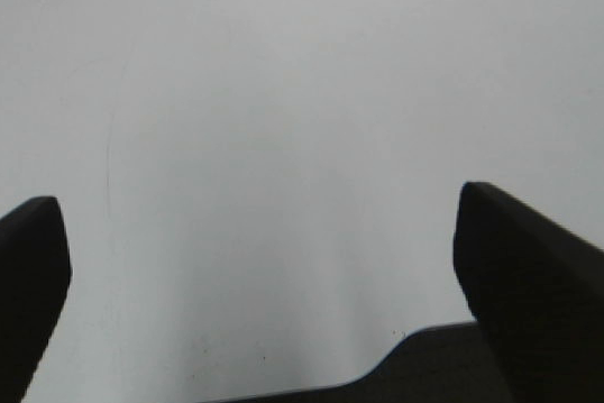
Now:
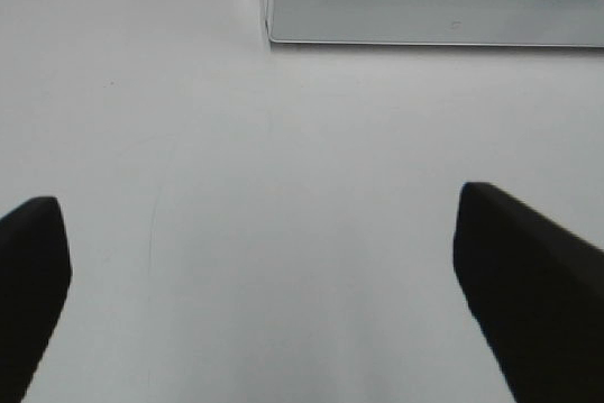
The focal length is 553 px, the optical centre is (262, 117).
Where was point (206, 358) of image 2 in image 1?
[176, 295]
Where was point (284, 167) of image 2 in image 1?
[247, 84]
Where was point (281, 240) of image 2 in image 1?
[247, 165]
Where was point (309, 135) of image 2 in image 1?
[272, 45]
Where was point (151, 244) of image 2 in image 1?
[107, 179]
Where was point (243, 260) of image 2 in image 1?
[208, 189]
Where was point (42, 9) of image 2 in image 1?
out of view
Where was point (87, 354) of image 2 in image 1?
hidden
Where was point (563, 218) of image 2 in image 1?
[538, 118]
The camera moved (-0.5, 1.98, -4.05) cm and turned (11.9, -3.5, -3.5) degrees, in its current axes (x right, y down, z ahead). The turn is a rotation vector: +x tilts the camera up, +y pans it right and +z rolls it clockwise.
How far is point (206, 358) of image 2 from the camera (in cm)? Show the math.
Match in image 1: (176, 295)
Lens distortion: small
Corrected for the turn = (176, 295) rotated by (-11.9, 3.5, 3.5) degrees = (189, 425)
Disparity in y = 425 - 358 = 67 px
Pixels from centre = 425 - 117 = 308 px
Depth = (focal length · move down - pixels from centre · move ahead) / disparity = (553 · 1.98 - 308 · (-4.05)) / 67 = (1094.94 - (-1247.4)) / 67 = 2342.34 / 67 = 35.0 cm
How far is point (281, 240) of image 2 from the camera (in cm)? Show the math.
Match in image 1: (247, 165)
Lens distortion: small
Corrected for the turn = (247, 165) rotated by (-11.9, 3.5, 3.5) degrees = (274, 285)
Disparity in y = 285 - 240 = 45 px
Pixels from centre = 285 - 117 = 168 px
Depth = (focal length · move down - pixels from centre · move ahead) / disparity = (553 · 1.98 - 168 · (-4.05)) / 45 = (1094.94 - (-680.4)) / 45 = 1775.34 / 45 = 39.5 cm
